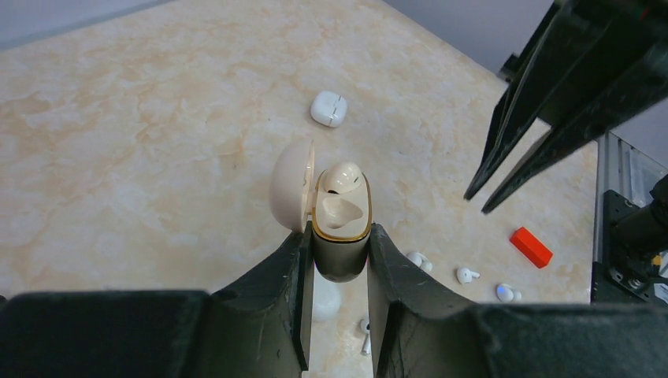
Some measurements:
What's the as-the-crow-flies distance from the white stemmed earbud near [344, 173] to the charging case near [339, 212]? (in m) A rough figure will do. Return JSON.

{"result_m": 0.02}

